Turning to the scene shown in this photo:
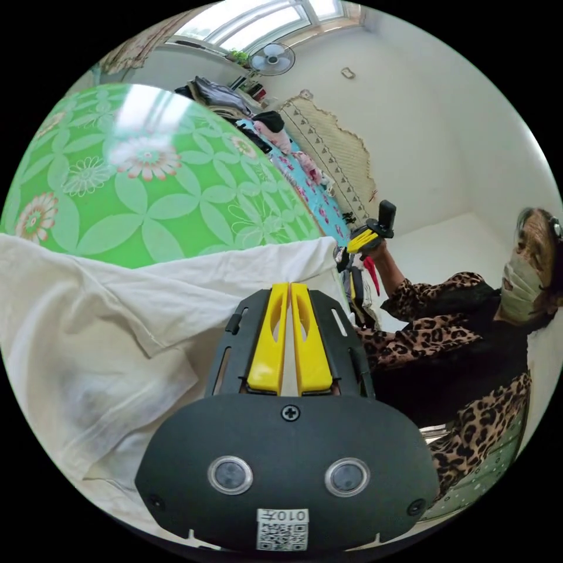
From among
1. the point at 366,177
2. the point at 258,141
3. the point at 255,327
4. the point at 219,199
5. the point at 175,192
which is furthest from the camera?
the point at 366,177

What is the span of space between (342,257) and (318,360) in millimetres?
1065

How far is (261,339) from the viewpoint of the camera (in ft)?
0.27

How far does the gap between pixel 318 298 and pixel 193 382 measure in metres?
0.11

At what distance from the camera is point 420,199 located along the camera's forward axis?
59.13 inches

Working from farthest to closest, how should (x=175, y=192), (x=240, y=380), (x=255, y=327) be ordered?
(x=175, y=192)
(x=255, y=327)
(x=240, y=380)

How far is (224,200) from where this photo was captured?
6.98 inches

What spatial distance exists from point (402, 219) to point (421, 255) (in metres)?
0.58

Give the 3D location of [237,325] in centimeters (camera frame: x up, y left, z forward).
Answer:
(-2.1, 2.6, 8.9)

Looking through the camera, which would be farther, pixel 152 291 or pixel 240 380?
pixel 152 291

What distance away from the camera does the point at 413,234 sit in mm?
1832

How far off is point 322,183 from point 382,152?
33.36 inches

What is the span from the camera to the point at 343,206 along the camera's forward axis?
1.87m

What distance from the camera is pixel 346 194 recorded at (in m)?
1.75

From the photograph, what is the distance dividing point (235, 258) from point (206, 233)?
39 millimetres

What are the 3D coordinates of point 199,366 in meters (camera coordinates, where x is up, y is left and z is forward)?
(-0.059, 0.064, 0.107)

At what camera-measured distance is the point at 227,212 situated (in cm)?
17.7

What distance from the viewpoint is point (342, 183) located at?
1657 mm

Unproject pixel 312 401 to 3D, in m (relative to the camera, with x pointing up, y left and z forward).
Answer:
(-0.040, -0.010, 0.050)

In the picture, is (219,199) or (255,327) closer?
(255,327)

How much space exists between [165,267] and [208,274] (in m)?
0.04

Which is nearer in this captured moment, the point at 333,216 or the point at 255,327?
the point at 255,327

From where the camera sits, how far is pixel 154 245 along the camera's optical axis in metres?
0.11
